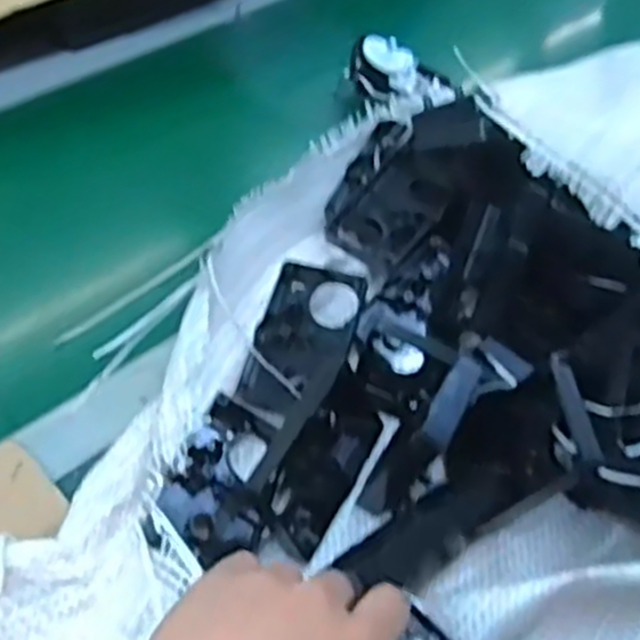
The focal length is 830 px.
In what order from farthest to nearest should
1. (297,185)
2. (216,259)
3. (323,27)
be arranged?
(323,27)
(297,185)
(216,259)

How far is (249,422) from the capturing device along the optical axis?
1.726 ft

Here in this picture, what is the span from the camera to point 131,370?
21.73 inches

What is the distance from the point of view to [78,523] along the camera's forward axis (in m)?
0.46

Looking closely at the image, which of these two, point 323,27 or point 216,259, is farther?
point 323,27

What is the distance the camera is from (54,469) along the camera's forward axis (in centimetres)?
50.0

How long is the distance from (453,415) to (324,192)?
247 mm

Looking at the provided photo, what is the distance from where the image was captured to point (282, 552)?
0.49 metres

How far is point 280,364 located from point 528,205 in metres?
0.19

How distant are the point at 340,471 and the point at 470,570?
0.09 metres

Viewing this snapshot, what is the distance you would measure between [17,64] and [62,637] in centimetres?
52.6

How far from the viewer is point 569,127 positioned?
1.820 feet

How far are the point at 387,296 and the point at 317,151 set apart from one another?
0.430 feet

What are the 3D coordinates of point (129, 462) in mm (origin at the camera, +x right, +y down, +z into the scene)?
(-111, 82, 487)

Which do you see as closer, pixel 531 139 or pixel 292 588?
pixel 292 588

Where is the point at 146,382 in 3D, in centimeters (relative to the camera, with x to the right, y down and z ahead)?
(-11.5, 4.1, 55.0)

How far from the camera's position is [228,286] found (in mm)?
564

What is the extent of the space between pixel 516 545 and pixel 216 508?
0.18 metres

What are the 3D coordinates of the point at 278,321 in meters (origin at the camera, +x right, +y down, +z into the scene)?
(-0.028, 0.000, 0.544)

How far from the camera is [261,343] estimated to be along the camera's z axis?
55.1 centimetres

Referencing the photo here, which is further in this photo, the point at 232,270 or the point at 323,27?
the point at 323,27

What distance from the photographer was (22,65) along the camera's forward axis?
0.74 meters

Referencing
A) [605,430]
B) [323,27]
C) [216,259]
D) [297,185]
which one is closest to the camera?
[605,430]
